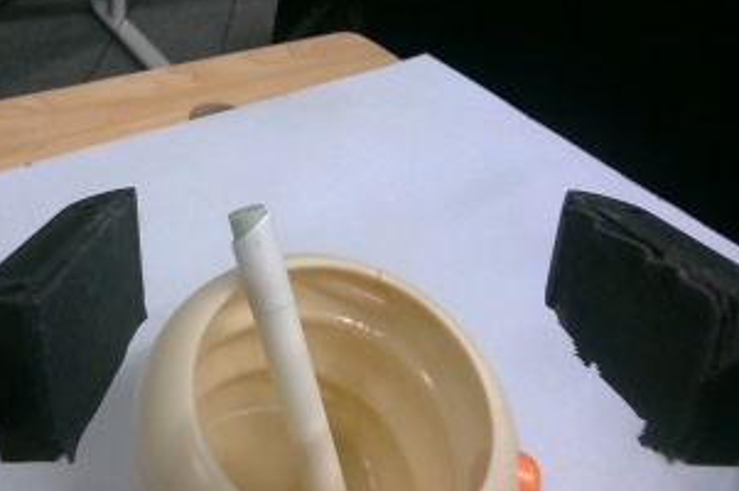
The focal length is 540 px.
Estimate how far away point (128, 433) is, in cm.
21.2
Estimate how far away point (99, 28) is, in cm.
179.3
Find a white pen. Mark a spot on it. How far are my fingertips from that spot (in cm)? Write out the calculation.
Where the fingertips would meet: pixel (342, 237), depth: about 11.4 cm
White pen: pixel (281, 330), depth: about 14.5 cm
Ahead = object depth - fingertip depth = 14.5 - 11.4 = 3.1 cm
Right of the fingertips: about -1.4 cm
Down from the fingertips: about 2.7 cm
Distance = sqrt(ahead^2 + right^2 + down^2) = sqrt(3.1^2 + (-1.4)^2 + 2.7^2) = 4.3 cm
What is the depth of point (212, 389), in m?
0.196
